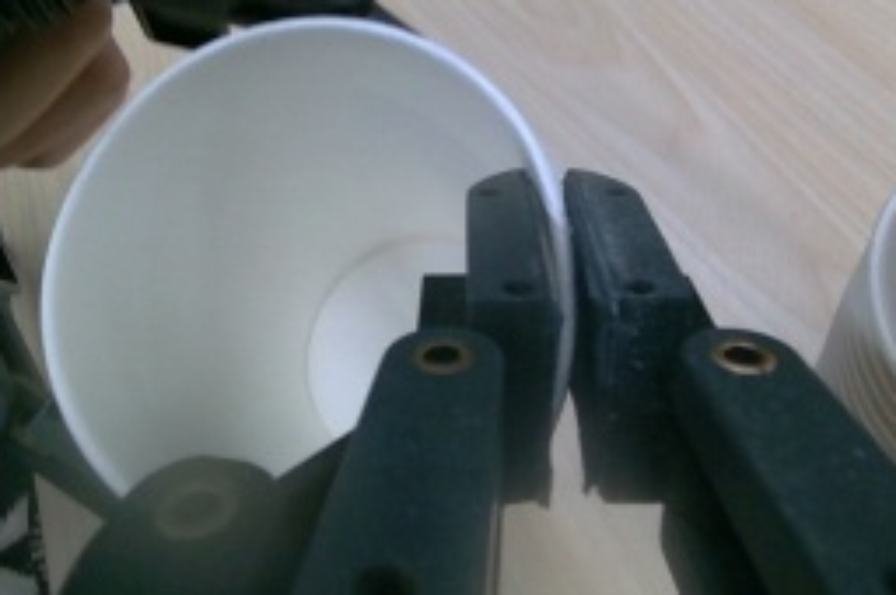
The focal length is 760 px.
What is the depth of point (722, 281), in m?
0.241
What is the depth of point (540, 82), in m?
0.306
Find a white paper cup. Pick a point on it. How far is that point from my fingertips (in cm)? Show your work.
Where the fingertips would meet: at (537, 247), depth ≈ 11.2 cm
White paper cup: at (260, 222), depth ≈ 12.2 cm
Ahead = object depth − fingertip depth = 12.2 − 11.2 = 1.0 cm
Right of the fingertips ≈ -4.4 cm
Down from the fingertips ≈ -0.3 cm
Distance = √(ahead² + right² + down²) = √(1.0² + (-4.4)² + (-0.3)²) = 4.5 cm
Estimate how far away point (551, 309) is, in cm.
7.7
